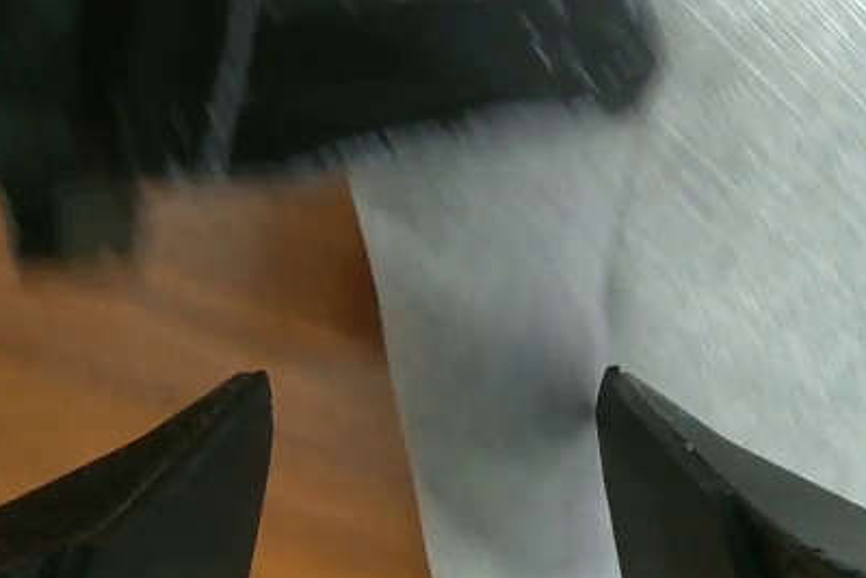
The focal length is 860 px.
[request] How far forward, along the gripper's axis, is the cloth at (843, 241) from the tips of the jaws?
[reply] 3.2 cm more.
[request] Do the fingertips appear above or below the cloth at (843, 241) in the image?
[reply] In the image, the fingertips are below the cloth at (843, 241).
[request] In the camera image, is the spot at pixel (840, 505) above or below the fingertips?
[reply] The spot at pixel (840, 505) appears below the fingertips in the camera image.
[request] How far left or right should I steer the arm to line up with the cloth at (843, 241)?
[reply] Just about 8.1 cm right.
